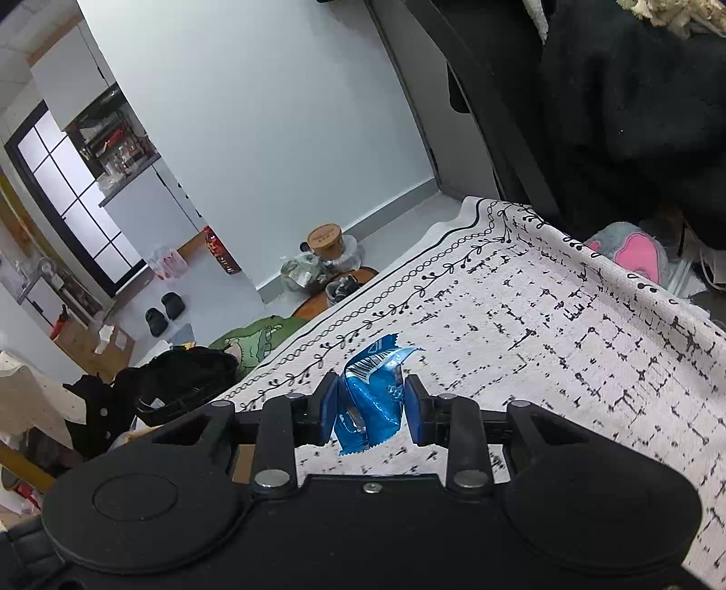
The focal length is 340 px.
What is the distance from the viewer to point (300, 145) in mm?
1150

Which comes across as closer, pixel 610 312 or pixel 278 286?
pixel 610 312

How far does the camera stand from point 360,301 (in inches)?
16.47

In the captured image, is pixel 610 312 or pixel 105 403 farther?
pixel 105 403

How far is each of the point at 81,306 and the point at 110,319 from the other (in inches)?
14.27

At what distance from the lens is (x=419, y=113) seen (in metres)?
1.210

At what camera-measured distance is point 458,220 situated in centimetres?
46.3

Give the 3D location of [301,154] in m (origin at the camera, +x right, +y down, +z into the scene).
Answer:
(-0.265, -0.536, 1.172)

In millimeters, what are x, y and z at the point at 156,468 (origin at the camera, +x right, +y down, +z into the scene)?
(-43, 34, 50)

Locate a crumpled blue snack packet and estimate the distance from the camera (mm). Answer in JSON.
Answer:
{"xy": [370, 400], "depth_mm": 127}

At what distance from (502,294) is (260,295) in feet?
3.898

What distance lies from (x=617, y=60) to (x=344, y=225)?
1262 mm

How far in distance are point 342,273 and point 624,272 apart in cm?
105.6

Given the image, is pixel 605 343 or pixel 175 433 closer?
pixel 175 433

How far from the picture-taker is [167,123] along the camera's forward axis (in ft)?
2.945

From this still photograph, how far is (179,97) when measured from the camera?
0.863 meters

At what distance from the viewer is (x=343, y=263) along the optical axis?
1.248m

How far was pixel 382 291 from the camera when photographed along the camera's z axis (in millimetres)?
412
